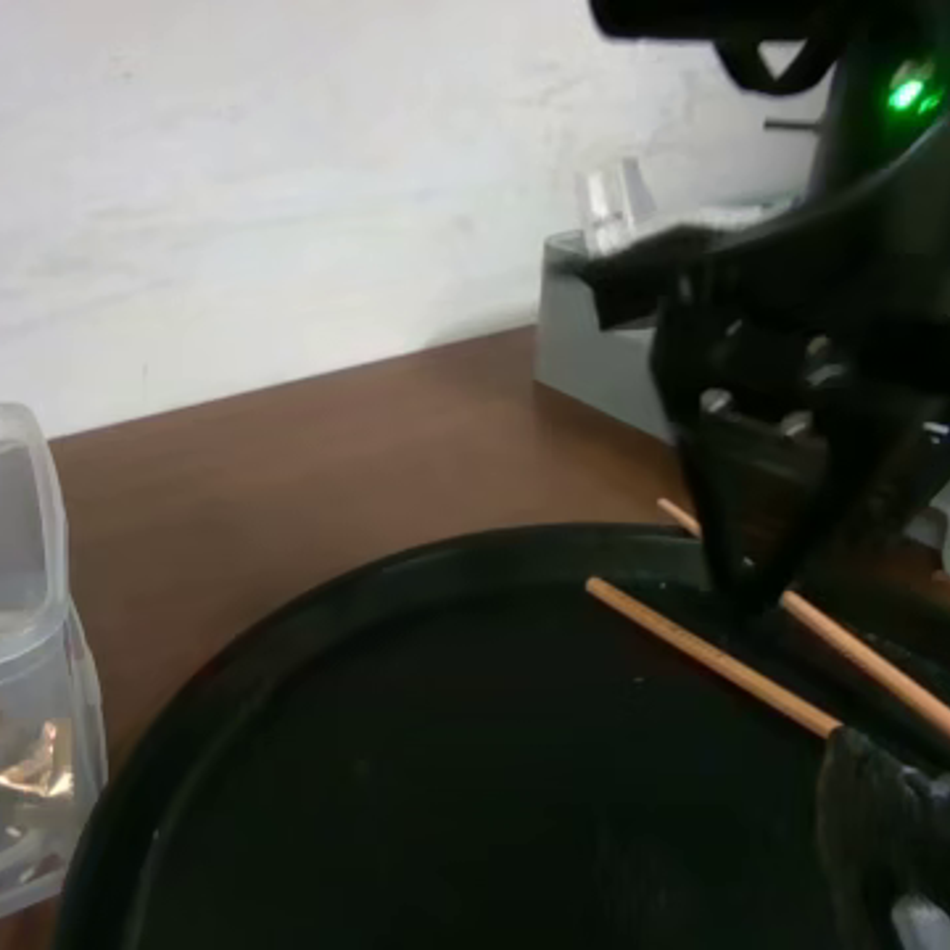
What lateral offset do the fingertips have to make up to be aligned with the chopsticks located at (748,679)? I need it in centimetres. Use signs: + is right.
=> +13.9
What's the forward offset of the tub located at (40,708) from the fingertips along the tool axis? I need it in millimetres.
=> 139
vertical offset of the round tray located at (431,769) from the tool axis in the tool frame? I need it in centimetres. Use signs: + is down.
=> +16.7
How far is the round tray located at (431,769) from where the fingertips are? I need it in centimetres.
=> 23.8
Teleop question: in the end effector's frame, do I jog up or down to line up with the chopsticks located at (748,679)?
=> down
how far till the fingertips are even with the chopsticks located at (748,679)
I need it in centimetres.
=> 20.5
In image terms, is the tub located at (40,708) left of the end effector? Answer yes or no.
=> yes
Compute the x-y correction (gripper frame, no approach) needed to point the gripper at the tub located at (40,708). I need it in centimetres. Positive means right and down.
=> -11.5, +11.2
